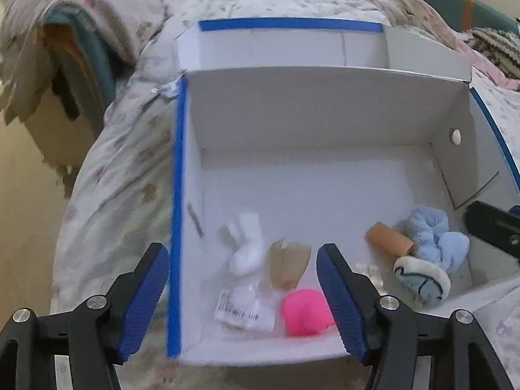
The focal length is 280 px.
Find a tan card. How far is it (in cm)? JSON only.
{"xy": [288, 264], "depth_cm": 25.0}
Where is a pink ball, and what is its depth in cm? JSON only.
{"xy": [306, 310], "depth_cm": 21.2}
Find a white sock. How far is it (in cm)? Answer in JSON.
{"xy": [246, 250], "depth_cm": 26.8}
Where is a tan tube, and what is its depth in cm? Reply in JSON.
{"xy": [388, 238], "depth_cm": 25.3}
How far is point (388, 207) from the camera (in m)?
0.29
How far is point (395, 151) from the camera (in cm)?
33.0
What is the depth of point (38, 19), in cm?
37.0
